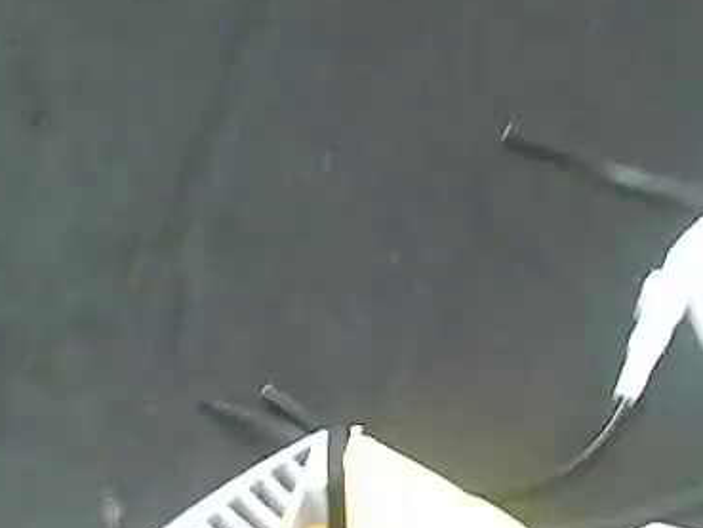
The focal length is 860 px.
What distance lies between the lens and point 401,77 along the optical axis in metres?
0.321

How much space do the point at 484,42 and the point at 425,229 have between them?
9.0 cm

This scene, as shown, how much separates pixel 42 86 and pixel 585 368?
201 millimetres

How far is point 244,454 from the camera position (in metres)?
0.243

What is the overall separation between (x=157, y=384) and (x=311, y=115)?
0.365ft

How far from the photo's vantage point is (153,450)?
0.240 metres

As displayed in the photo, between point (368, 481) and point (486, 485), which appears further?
point (486, 485)

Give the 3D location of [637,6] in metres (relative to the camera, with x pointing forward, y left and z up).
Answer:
(0.359, -0.118, 0.105)

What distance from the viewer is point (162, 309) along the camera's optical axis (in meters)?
0.262

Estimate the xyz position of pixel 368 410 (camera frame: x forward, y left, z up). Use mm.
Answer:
(256, -5, -44)

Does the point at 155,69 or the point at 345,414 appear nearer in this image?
the point at 345,414

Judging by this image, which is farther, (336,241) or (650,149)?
(650,149)

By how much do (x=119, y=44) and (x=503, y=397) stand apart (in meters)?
0.178

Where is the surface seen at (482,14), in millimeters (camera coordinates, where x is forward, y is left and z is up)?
(343, -51, 97)

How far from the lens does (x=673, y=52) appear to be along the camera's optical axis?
1.147 ft

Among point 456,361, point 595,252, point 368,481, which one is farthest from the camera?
point 595,252

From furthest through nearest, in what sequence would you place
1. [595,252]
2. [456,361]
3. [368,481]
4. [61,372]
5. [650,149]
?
1. [650,149]
2. [595,252]
3. [456,361]
4. [61,372]
5. [368,481]

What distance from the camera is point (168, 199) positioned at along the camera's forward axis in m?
0.281

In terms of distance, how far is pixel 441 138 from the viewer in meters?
0.310

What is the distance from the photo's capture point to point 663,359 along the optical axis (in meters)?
0.280

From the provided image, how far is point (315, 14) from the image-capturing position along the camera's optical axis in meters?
0.329

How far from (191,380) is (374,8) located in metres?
0.164

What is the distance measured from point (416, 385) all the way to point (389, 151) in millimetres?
87
